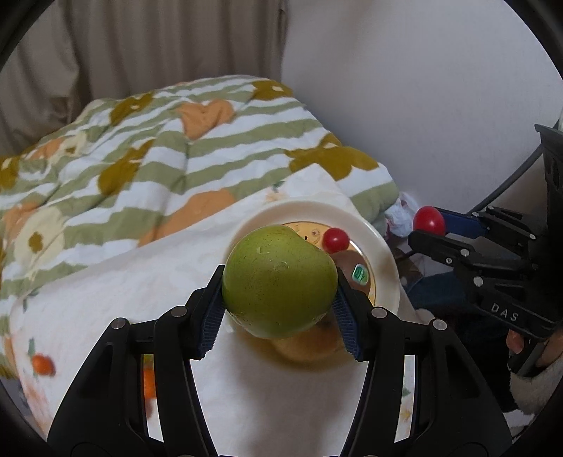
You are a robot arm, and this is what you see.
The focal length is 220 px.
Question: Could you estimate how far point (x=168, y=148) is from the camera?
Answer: approx. 52.9 cm

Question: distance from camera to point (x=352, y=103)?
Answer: approx. 73.9 cm

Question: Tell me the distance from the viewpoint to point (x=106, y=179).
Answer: approx. 46.2 cm

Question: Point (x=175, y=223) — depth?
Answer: approx. 43.1 cm

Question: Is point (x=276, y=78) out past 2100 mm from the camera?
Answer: no

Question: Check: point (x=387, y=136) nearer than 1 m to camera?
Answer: yes

